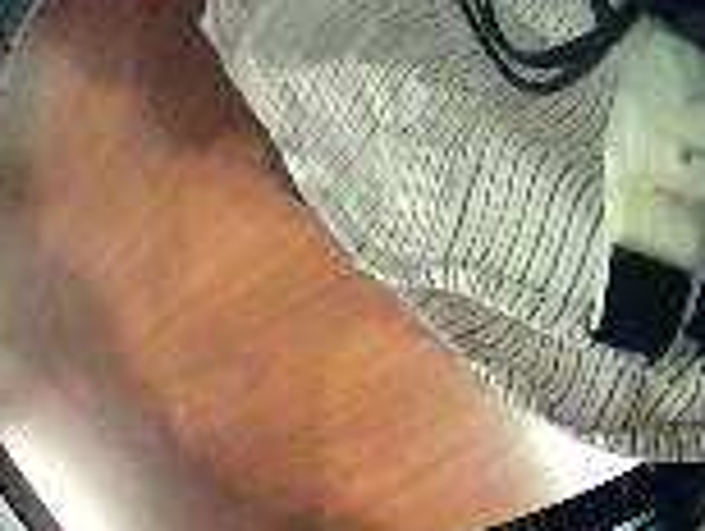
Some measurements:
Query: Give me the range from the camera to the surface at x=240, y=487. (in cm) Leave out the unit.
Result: 24.4
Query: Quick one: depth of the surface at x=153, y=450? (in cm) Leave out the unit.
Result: 25.5
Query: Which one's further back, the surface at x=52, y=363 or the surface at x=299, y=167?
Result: surface at x=52, y=363
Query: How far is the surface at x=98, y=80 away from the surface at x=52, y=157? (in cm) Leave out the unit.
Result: 8.4
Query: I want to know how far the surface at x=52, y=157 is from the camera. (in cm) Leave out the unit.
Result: 23.6
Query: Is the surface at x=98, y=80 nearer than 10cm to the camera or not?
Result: no
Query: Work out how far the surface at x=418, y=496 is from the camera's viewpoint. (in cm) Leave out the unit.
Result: 22.1
